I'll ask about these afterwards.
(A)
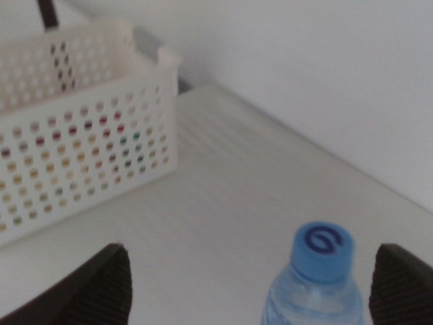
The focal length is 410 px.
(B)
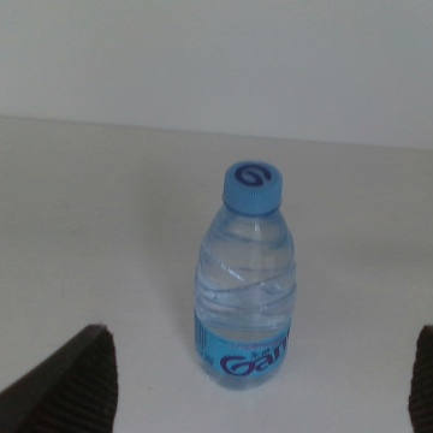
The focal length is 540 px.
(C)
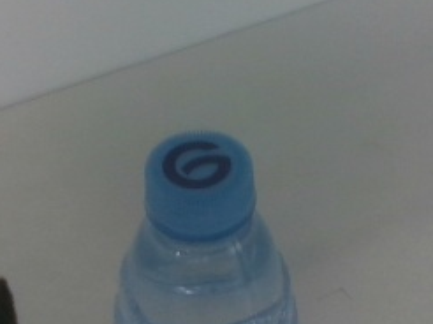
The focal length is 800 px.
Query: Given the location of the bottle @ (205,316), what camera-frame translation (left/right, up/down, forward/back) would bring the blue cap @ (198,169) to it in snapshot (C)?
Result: 2mm right, 47mm down and 22mm forward
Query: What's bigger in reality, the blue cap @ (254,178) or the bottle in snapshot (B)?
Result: the bottle
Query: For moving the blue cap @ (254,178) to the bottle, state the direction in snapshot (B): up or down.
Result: down
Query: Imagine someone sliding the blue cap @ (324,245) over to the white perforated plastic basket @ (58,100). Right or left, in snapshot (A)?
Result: left
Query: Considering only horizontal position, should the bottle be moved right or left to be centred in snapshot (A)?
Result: left
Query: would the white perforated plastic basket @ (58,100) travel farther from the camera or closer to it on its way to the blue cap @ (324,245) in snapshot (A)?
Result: closer
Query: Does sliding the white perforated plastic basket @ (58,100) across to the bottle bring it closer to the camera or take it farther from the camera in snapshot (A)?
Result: closer
